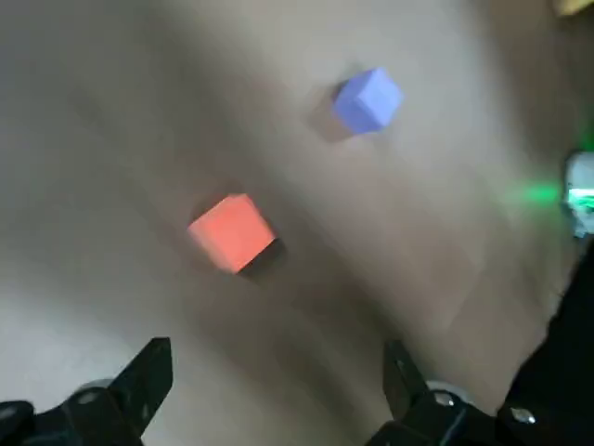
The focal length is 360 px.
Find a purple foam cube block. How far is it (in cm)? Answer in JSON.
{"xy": [368, 101], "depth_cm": 46.9}
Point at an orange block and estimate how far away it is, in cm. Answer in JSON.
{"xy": [232, 231], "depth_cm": 38.4}
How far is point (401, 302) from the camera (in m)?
0.62
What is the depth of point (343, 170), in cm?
53.8
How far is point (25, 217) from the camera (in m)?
0.34
